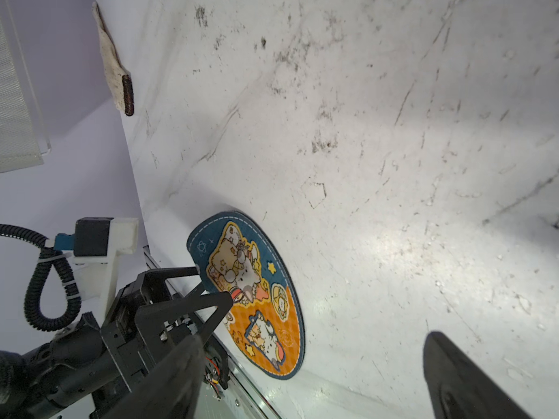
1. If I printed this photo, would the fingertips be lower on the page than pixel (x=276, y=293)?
Yes.
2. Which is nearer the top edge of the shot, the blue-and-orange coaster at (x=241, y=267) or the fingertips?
The blue-and-orange coaster at (x=241, y=267) is closer to the top edge than the fingertips.
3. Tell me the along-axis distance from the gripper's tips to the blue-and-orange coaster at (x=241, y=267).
17.0 cm ahead.
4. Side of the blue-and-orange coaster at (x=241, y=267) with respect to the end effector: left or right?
Should be left.
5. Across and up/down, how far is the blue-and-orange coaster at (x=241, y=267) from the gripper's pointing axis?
Move the gripper 7.8 cm left and 11.1 cm down.
